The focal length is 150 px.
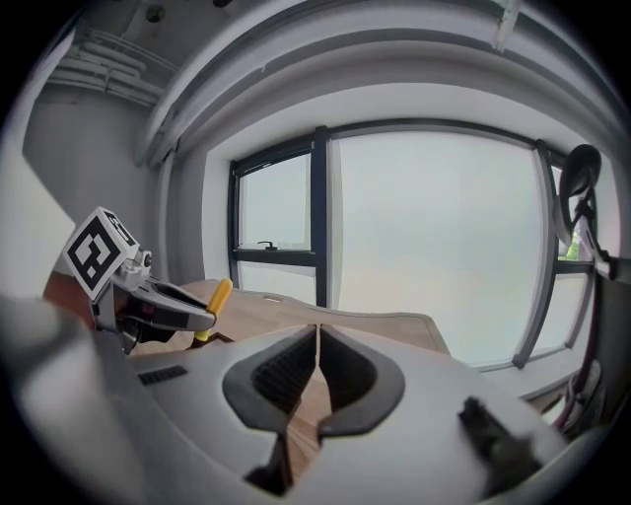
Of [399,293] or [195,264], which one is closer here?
[399,293]

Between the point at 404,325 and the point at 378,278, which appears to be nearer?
the point at 404,325

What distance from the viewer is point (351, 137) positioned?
86.9 cm

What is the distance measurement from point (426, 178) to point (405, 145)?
249mm

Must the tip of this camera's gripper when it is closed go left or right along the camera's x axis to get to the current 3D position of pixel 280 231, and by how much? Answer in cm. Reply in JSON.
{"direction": "left", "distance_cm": 28.8}

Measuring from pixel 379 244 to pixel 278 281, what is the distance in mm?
811

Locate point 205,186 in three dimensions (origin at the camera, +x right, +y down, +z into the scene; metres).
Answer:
(-0.947, -0.545, 1.023)

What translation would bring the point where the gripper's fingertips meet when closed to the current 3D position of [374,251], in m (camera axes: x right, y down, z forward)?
(0.358, -0.056, 0.790)

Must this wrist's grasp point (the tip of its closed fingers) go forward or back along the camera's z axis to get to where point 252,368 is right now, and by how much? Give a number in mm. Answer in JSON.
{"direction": "back", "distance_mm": 56}

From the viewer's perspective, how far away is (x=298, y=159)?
1.01 meters

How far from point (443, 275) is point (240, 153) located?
1.81 m

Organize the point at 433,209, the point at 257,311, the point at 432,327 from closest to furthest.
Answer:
1. the point at 432,327
2. the point at 257,311
3. the point at 433,209

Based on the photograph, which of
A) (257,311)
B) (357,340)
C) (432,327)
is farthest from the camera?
(257,311)

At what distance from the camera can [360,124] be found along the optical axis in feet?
2.58

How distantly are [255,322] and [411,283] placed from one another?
868 mm

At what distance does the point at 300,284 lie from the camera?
108.9cm

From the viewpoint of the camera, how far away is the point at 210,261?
3.637 feet

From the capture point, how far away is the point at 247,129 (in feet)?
2.66

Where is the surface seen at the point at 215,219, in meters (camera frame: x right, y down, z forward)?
(-0.896, -0.281, 1.139)

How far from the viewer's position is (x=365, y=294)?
940 millimetres

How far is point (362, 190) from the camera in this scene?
0.89m

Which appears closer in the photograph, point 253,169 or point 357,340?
point 357,340

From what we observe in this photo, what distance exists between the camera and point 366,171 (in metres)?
0.86

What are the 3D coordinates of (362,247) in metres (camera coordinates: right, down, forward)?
(0.282, -0.028, 0.923)

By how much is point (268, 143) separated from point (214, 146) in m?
0.47

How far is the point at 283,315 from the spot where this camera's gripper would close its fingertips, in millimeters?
493

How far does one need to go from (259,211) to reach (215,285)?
689mm
